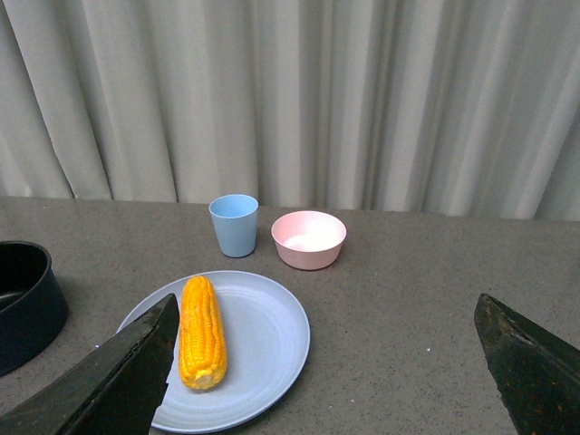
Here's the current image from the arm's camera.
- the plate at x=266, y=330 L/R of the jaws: Left
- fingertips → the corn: 312 millimeters
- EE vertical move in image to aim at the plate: Down
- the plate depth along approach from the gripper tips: 245 millimeters
